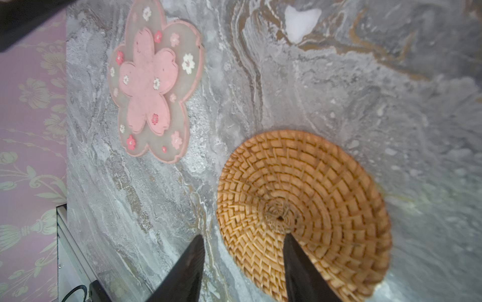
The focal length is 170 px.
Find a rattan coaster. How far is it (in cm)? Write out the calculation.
Location: (312, 199)
Edges: (216, 215), (388, 215)
Span in the image = 388 − 216 = 172 px
Real span ≈ 10.7 cm
Depth = focal length × real span / span in the image = 170 × 10.7 / 172 = 10.6 cm
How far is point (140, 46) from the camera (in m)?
0.176
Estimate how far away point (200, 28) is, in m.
0.135
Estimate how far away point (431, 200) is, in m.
0.077
